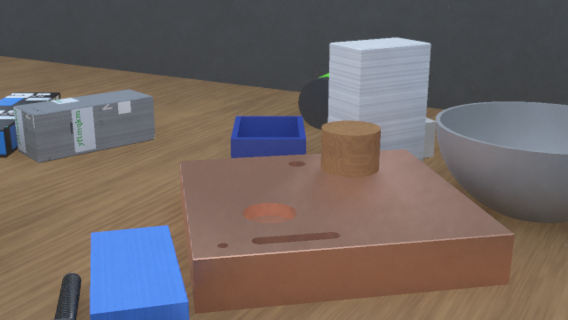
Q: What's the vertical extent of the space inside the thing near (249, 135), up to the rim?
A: 2.4 centimetres.
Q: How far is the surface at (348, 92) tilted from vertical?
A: 0°.
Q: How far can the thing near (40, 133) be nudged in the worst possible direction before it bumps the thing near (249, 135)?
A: 8.2 centimetres.
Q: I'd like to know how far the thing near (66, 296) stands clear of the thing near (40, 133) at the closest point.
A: 24.5 centimetres.
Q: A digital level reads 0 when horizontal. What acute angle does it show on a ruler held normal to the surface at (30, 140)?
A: 0°.
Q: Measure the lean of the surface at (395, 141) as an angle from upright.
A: 0°.
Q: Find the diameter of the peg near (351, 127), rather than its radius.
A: 4.0 centimetres.
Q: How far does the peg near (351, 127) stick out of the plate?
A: 2.9 centimetres.
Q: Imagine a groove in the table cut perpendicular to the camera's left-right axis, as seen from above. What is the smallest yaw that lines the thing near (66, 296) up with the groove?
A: 12°.
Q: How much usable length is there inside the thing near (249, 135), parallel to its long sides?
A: 6.9 centimetres.
